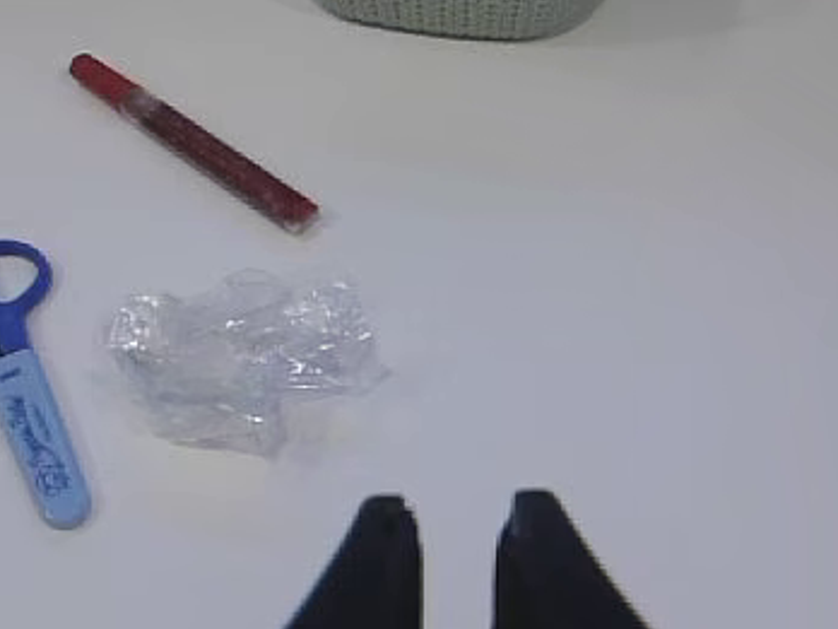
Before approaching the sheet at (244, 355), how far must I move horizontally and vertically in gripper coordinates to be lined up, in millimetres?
68 millimetres to the left, then 122 millimetres down

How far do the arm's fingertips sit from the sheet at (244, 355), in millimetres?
about 301 millimetres

